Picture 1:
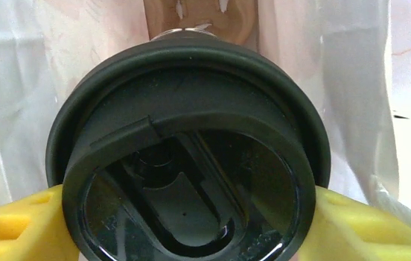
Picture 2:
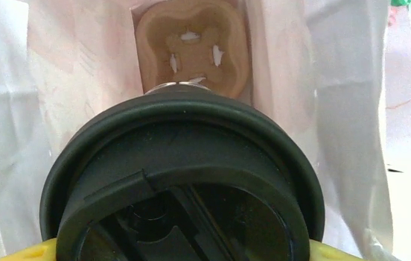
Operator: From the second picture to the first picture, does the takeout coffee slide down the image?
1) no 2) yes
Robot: 1
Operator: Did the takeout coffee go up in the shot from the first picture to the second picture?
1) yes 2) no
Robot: 2
